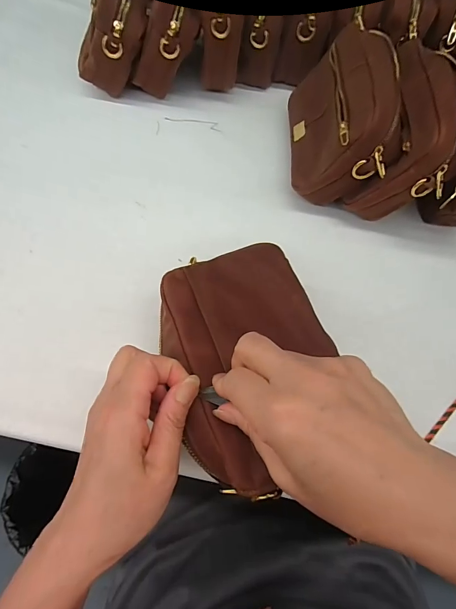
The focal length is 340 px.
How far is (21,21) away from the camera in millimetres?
574

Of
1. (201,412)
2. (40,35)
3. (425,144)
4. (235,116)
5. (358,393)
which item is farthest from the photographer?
(40,35)

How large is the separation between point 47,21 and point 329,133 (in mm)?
543

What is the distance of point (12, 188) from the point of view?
16.50 inches

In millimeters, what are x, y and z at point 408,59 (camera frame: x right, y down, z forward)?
(198, -269, 379)

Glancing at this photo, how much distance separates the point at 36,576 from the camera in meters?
0.189

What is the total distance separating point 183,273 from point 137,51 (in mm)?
341

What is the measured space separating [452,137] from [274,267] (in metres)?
0.202

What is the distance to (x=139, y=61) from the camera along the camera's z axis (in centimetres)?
45.1

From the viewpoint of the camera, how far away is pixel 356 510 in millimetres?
153

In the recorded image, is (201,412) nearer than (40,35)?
Yes

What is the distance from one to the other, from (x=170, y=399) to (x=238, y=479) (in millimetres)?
65

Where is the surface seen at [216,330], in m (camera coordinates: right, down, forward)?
(-0.009, 0.020, 0.261)

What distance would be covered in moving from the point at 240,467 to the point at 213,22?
487mm

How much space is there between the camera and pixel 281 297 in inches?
11.13

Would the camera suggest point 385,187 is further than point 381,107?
Yes

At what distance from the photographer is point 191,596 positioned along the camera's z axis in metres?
0.351

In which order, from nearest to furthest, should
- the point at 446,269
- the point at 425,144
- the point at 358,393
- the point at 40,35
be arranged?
the point at 358,393 < the point at 425,144 < the point at 446,269 < the point at 40,35

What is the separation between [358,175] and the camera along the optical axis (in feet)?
1.171

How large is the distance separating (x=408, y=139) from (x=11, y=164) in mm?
456

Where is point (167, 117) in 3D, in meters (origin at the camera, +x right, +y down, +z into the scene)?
(-0.087, -0.267, 0.492)

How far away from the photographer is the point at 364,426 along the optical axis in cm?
16.2

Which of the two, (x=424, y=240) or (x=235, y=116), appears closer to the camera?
(x=424, y=240)
